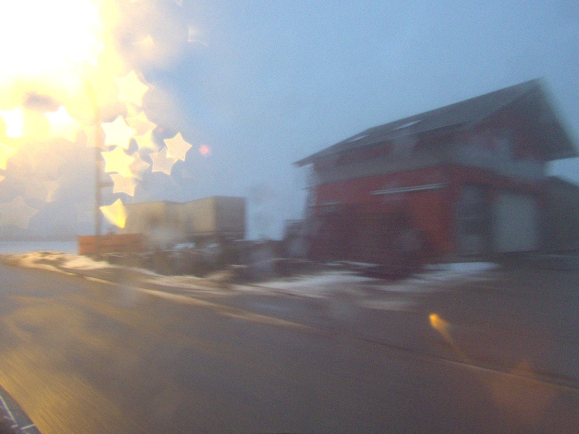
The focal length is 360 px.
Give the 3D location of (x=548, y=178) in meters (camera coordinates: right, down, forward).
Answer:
(13.39, -1.94, 18.84)

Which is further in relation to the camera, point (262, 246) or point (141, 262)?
point (262, 246)

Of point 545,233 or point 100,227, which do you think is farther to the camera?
point 545,233

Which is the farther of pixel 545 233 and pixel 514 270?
pixel 545 233

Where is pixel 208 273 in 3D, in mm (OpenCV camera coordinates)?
(-3494, 2397, 15629)

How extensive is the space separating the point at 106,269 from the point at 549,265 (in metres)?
14.5

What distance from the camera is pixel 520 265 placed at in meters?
12.0

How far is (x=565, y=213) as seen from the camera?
1970 centimetres

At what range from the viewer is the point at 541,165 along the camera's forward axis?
18377 mm

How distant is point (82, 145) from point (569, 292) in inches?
338

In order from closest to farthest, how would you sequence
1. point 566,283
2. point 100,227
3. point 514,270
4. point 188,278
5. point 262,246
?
point 566,283 → point 514,270 → point 100,227 → point 188,278 → point 262,246

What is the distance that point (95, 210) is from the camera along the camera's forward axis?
1317cm

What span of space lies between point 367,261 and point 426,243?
1834 millimetres

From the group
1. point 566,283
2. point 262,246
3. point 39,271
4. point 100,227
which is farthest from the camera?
point 262,246

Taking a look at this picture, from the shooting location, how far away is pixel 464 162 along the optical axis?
13.8 m

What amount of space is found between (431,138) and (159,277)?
11850 millimetres

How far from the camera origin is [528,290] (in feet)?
24.1

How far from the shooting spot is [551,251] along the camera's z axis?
18237 mm

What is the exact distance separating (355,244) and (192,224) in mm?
10319

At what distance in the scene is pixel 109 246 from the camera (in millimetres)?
15670

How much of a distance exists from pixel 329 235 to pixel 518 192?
10.9 metres

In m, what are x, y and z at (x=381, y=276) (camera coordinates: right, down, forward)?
(2.34, 1.47, 9.19)

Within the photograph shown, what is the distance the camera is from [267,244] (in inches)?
697
